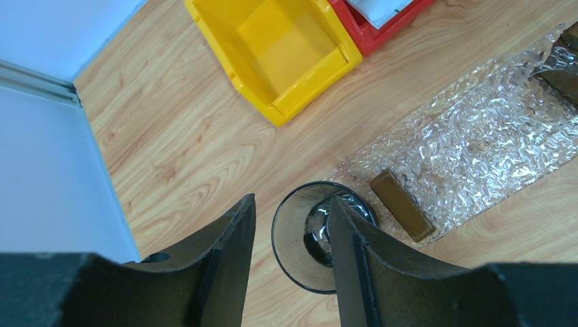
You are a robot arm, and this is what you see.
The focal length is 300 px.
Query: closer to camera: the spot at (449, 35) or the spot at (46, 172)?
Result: the spot at (449, 35)
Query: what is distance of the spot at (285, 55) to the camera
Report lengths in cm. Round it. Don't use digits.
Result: thirty-seven centimetres
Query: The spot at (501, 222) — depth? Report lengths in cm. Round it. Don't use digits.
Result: twenty-seven centimetres
